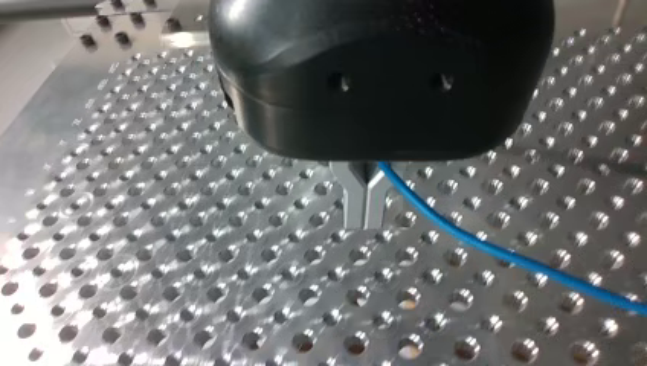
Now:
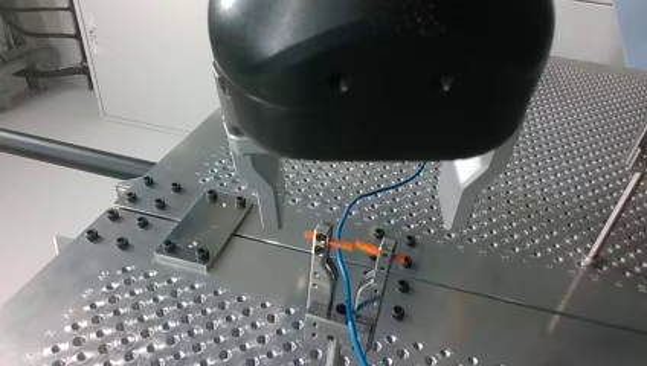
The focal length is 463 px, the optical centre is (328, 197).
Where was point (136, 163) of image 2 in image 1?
out of view
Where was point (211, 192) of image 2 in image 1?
out of view
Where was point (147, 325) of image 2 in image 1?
[176, 93]
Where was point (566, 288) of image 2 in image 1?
out of view
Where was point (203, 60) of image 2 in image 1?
out of view
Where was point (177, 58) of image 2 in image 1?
out of view
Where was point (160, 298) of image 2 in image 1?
[182, 70]
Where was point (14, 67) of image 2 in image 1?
out of view
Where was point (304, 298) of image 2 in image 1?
hidden
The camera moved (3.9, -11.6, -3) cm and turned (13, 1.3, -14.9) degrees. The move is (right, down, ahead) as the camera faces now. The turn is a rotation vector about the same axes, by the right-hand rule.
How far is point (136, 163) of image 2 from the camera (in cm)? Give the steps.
Same point in image 1: out of view, so can't triangulate
Estimated depth ≈ 55.5 cm
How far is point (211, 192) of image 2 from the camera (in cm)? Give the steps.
Same point in image 1: out of view, so can't triangulate
Estimated depth ≈ 46.3 cm
